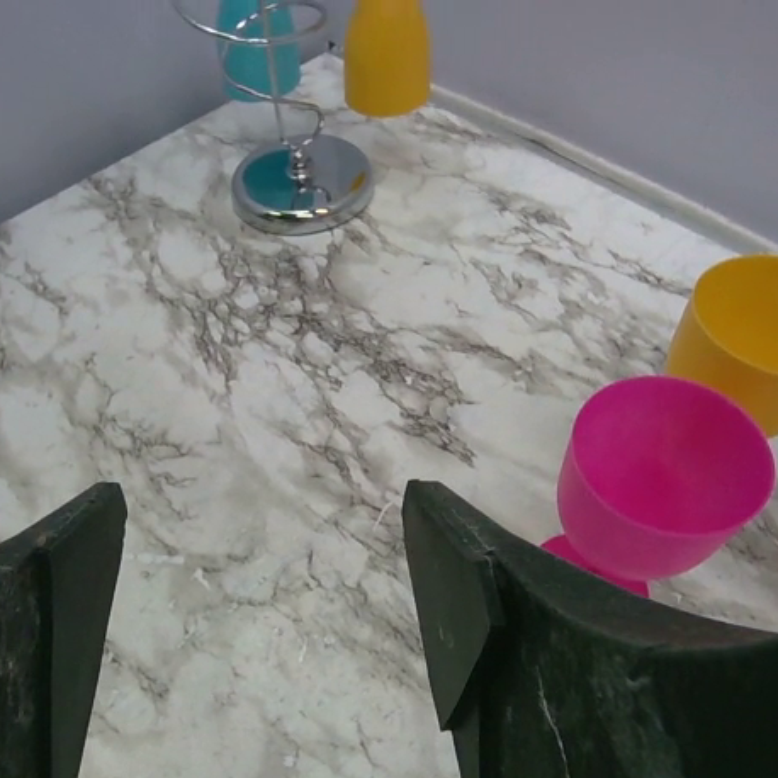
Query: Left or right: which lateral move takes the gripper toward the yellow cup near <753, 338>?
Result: Right
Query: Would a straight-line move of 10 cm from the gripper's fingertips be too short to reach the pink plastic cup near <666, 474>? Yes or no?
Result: Yes
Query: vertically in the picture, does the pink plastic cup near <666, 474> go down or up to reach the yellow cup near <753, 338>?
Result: Up
